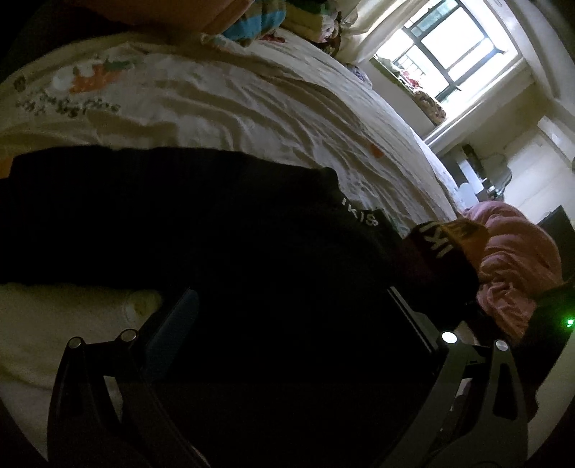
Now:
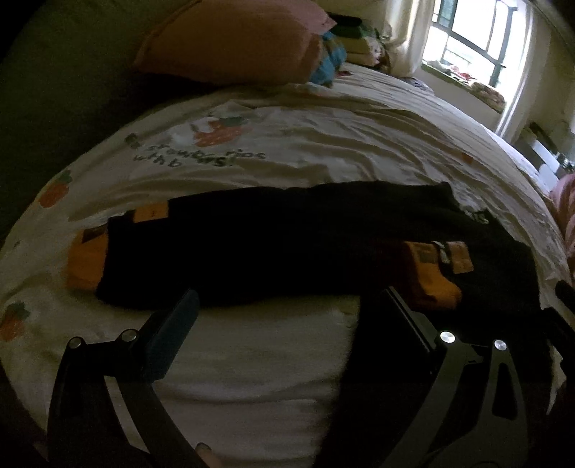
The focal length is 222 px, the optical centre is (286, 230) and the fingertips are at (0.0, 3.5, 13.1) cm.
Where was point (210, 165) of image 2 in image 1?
[66, 115]
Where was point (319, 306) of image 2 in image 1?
[110, 300]
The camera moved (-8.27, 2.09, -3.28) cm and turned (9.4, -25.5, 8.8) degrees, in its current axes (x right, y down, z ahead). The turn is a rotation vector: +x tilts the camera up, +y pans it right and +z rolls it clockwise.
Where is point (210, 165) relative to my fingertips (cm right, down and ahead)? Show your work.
In image 1: (66, 115)
Lens distortion: too large to triangulate
Depth by eye ≈ 26.9 cm
Right of the camera ≈ -9.9 cm
Down from the camera ≈ -8.5 cm
From the fingertips = (right, down, depth) - fingertips = (-9.9, -8.5, 26.9) - (0.0, 3.5, 13.1) = (-9.9, -12.0, 13.8) cm
If I closed now, would that point be between the fingertips? no
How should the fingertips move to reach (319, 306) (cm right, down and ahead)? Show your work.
In image 1: (110, 300)
Lens distortion: too large to triangulate
Depth by eye ≈ 17.6 cm
Right of the camera ≈ 2.7 cm
Down from the camera ≈ 6.3 cm
From the fingertips = (right, down, depth) - fingertips = (2.7, 6.3, 17.6) - (0.0, 3.5, 13.1) = (2.7, 2.8, 4.5) cm
If I closed now, would that point be between the fingertips? no
